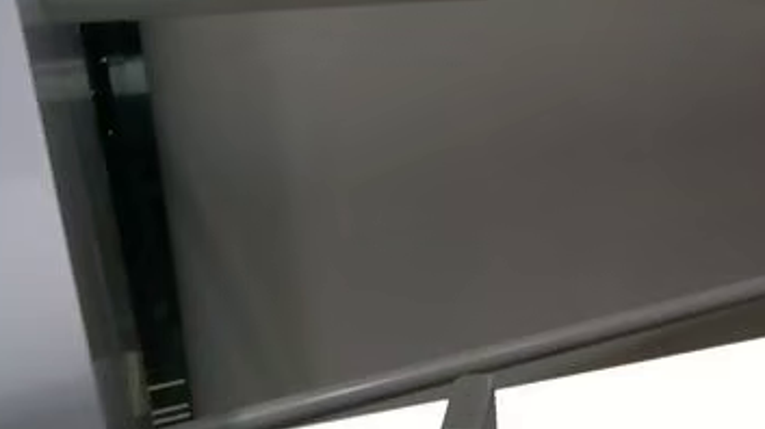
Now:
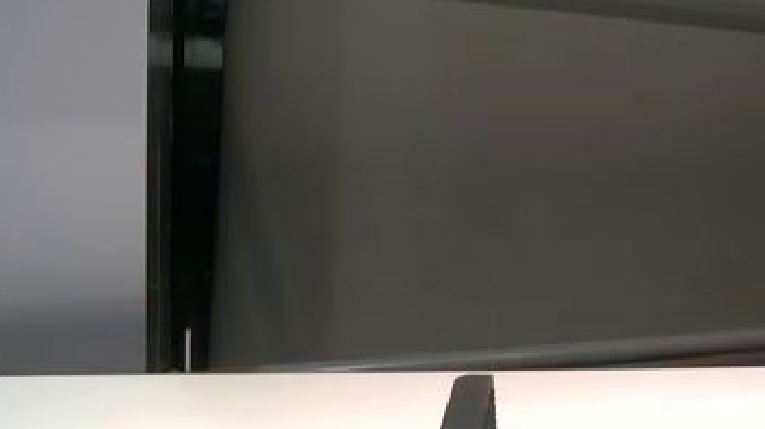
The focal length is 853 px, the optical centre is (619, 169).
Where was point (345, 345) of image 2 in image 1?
[329, 366]
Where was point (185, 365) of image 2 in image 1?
[168, 413]
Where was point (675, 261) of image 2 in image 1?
[651, 226]
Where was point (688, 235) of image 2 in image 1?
[660, 198]
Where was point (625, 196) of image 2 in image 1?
[590, 169]
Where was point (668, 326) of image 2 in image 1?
[654, 291]
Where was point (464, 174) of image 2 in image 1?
[422, 175]
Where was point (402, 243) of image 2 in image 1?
[369, 255]
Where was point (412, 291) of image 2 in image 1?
[389, 301]
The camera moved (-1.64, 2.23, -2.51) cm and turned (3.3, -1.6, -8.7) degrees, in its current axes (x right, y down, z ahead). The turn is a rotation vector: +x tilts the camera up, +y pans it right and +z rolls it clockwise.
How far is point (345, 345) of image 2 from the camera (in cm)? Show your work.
In image 1: (329, 366)
Lens distortion: small
With the camera's turn undone = (329, 366) rotated by (-3.3, 1.6, 8.7) degrees = (321, 371)
Disparity in y = 371 - 345 = 26 px
Pixels from centre = 371 - 169 = 202 px
Depth = (focal length * move down - pixels from centre * move ahead) / disparity = (853 * 2.23 - 202 * (-2.51)) / 26 = (1902.19 - (-507.02)) / 26 = 2409.21 / 26 = 92.7 cm
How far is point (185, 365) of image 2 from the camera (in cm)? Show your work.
In image 1: (168, 413)
Lens distortion: small
With the camera's turn undone = (168, 413) rotated by (-3.3, 1.6, 8.7) degrees = (156, 393)
Disparity in x = 156 - 185 = -29 px
Pixels from centre = 156 - 619 = -463 px
Depth = (focal length * move right - pixels from centre * move ahead) / disparity = (853 * (-1.64) - (-463) * (-2.51)) / (-29) = (-1398.92 - 1162.13) / (-29) = -2561.05 / (-29) = 88.3 cm
